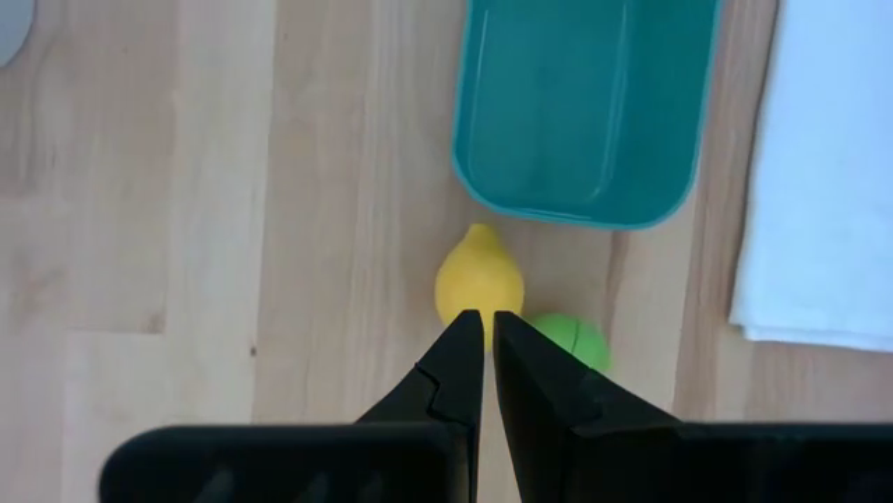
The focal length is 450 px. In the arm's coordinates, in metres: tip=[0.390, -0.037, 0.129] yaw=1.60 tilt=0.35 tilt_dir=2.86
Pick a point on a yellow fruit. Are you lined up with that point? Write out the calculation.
Yellow fruit: pixel (479, 273)
Spot straight below the gripper: (447, 293)
Offset right in the picture ≈ 0.014 m
Offset up in the picture ≈ 0.010 m
Picture right, in the arm's axes = (cos(yaw), sin(yaw)) = (cos(1.60), sin(1.60)) = (-0.029, 1.000)
Picture up, in the arm's axes = (-sin(yaw), cos(yaw)) = (-1.000, -0.029)
Move = offset right · picture right + offset up · picture up = 0.014 · (-0.029, 1.000) + 0.010 · (-1.000, -0.029) = (-0.010, 0.014) m
New position = tip + move = (0.390, -0.037) + (-0.010, 0.014) = (0.380, -0.023) m
Length of the move = √((-0.010)² + 0.014²) = 0.017 m
Lined up (within 0.02 m)? 0.017 < 0.02, so yes
